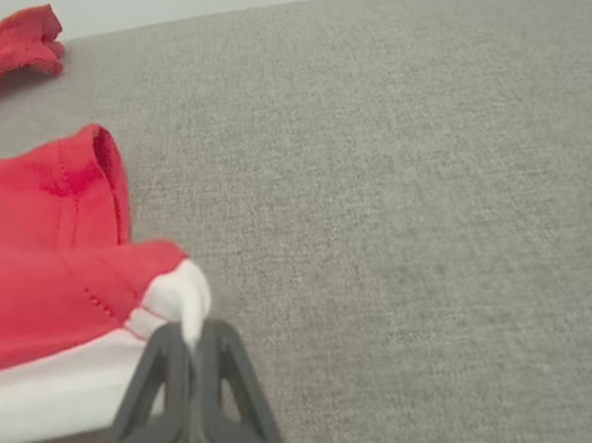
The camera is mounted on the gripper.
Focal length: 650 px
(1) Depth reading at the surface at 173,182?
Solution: 222 millimeters
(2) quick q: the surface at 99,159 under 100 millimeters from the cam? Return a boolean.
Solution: false
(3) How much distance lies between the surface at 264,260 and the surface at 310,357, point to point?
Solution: 39 millimeters
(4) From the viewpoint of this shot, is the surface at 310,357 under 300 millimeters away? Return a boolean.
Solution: true
